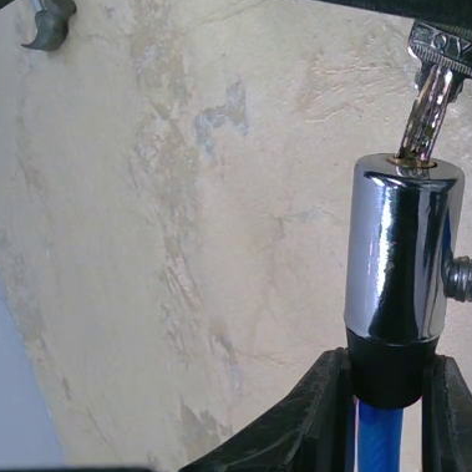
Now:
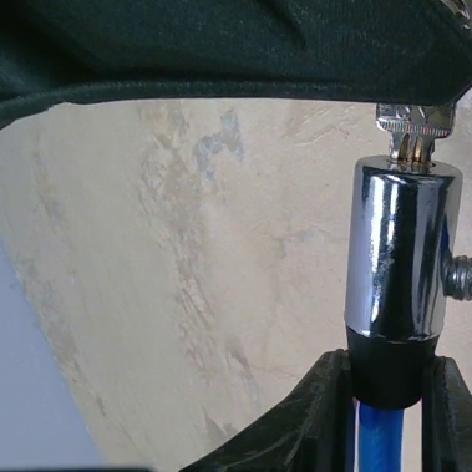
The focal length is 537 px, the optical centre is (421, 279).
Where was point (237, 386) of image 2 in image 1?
[218, 372]
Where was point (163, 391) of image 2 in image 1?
[137, 375]
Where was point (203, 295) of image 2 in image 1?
[190, 275]
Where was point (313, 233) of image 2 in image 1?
[316, 214]
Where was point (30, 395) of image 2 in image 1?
out of view
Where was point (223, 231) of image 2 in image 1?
[218, 208]
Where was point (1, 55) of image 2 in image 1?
moved
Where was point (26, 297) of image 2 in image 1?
out of view
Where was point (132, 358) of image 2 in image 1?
[106, 338]
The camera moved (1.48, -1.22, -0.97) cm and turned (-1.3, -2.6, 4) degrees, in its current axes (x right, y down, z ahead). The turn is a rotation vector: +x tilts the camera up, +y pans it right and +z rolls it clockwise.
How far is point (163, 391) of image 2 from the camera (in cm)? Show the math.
In image 1: (137, 375)
Lens distortion: small
Without the rotation = (137, 375) rotated by (1.3, 2.6, -4) degrees = (175, 379)
Shift in x = 175 - 163 = 12 px
Pixels from centre = 175 - 421 = -246 px
Depth = (focal length * move right - pixels from centre * move ahead) / shift = (537 * 1.48 - (-246) * (-0.97)) / 12 = (794.76 - 238.62) / 12 = 556.14 / 12 = 46.3 cm
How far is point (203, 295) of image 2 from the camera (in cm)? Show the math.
In image 1: (190, 275)
Lens distortion: small
Without the rotation = (190, 275) rotated by (1.3, 2.6, -4) degrees = (218, 278)
Shift in y = 278 - 295 = -17 px
Pixels from centre = 278 - 279 = -1 px
Depth = (focal length * move down - pixels from centre * move ahead) / shift = (537 * (-1.22) - (-1) * (-0.97)) / (-17) = (-655.14 - 0.97) / (-17) = -656.11 / (-17) = 38.6 cm
